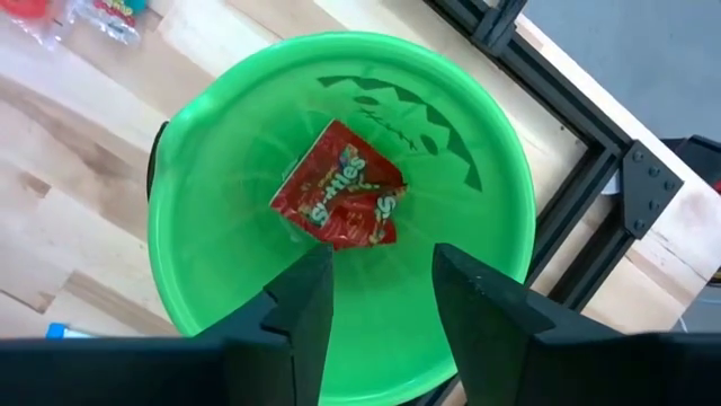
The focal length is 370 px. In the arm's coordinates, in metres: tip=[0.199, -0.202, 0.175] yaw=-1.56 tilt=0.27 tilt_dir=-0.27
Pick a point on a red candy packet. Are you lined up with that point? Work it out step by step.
Red candy packet: at (339, 195)
Where the gripper would land: (356, 206)
Error right in the picture ≈ -0.012 m
Error up in the picture ≈ 0.007 m
Picture right, in the arm's axes = (cos(yaw), sin(yaw)) = (cos(-1.56), sin(-1.56)) = (0.011, -1.000)
Picture up, in the arm's axes = (-sin(yaw), cos(yaw)) = (1.000, 0.011)
Move = error right * picture right + error up * picture up = -0.012 * (0.011, -1.000) + 0.007 * (1.000, 0.011) = (0.007, 0.012) m
New position = tip + move = (0.199, -0.202) + (0.007, 0.012) = (0.206, -0.190) m
Distance to move = sqrt(0.007^2 + 0.012^2) = 0.014 m
Lined up (within 0.02 m)? 0.014 < 0.02, so yes
